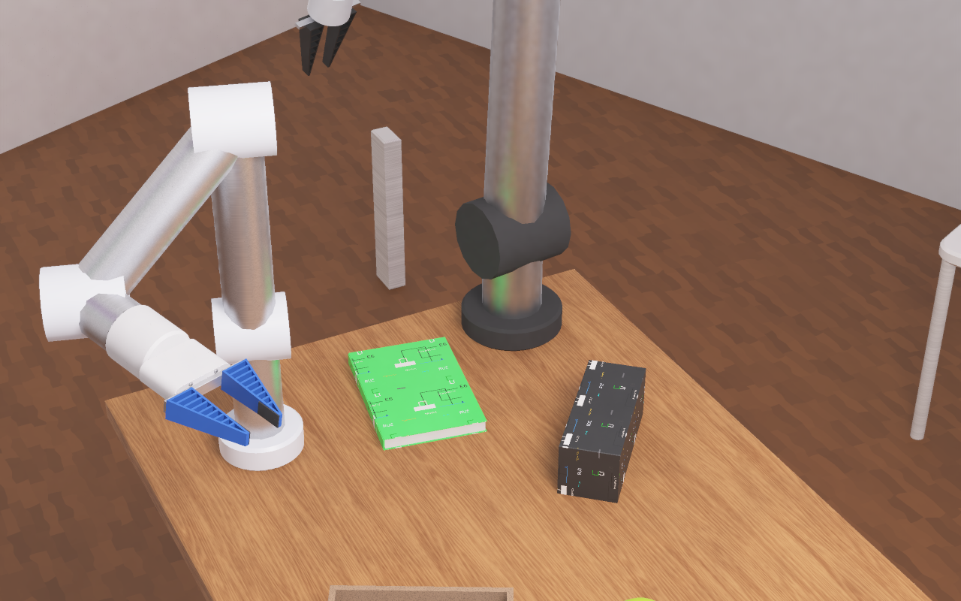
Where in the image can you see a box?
[601,431]

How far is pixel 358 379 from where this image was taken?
2.115 metres

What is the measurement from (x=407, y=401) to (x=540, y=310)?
0.258m

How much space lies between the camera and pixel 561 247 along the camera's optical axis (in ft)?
7.116

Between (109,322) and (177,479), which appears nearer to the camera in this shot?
(109,322)

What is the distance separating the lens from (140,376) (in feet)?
5.419

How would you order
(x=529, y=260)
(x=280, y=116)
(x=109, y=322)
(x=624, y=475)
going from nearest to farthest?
1. (x=109, y=322)
2. (x=624, y=475)
3. (x=529, y=260)
4. (x=280, y=116)

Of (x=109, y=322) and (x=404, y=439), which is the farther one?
(x=404, y=439)

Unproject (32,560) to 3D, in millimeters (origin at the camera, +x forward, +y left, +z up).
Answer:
(3039, 845, -489)

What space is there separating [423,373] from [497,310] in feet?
0.490

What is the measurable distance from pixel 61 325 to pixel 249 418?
325mm

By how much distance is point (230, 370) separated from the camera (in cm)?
166.5

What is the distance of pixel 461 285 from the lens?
12.645ft

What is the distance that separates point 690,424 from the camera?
6.763ft

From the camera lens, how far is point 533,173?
2078mm

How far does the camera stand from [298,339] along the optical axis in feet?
12.002

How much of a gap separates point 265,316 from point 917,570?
1.632 metres

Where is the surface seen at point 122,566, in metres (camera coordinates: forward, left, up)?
(3.025, 0.673, -0.498)
